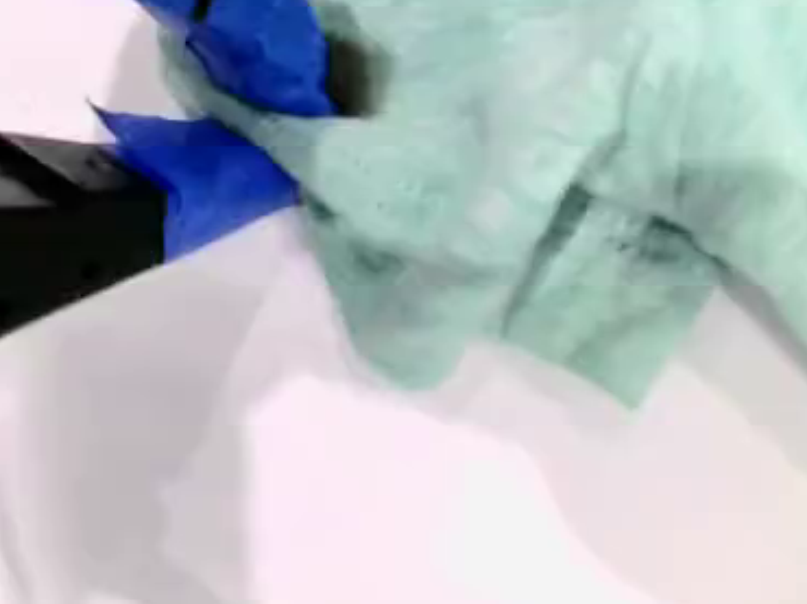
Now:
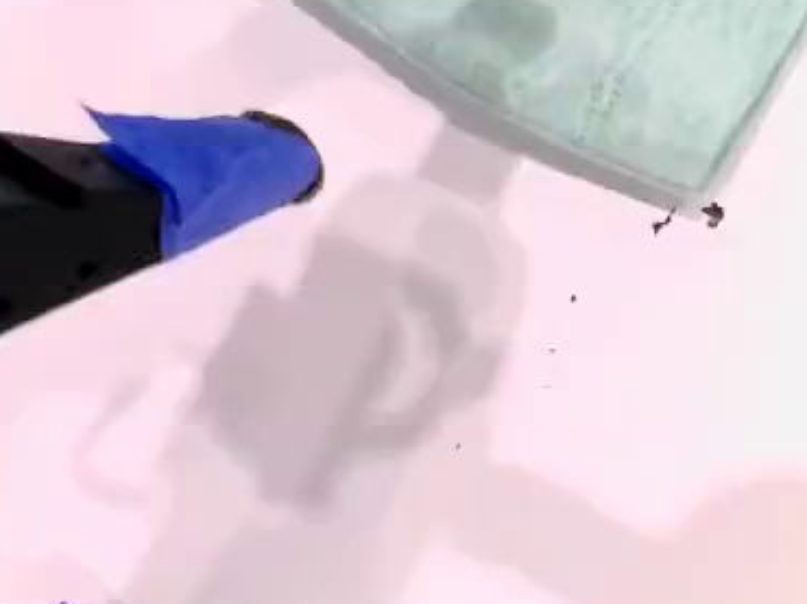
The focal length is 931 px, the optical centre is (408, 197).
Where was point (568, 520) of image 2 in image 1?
out of view
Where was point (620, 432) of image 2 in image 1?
out of view
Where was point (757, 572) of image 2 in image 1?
out of view
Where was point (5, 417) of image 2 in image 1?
out of view
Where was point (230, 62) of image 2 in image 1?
out of view
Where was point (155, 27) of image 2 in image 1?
out of view
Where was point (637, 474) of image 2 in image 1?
out of view
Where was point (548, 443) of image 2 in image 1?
out of view
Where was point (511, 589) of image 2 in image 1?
out of view
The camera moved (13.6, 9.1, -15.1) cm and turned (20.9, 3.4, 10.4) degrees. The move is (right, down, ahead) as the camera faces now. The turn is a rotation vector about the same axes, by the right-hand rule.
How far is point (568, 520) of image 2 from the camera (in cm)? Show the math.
In image 1: out of view, so can't triangulate
Depth ≈ 15.2 cm
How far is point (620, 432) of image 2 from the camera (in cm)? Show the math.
In image 1: out of view, so can't triangulate
Depth ≈ 14.9 cm
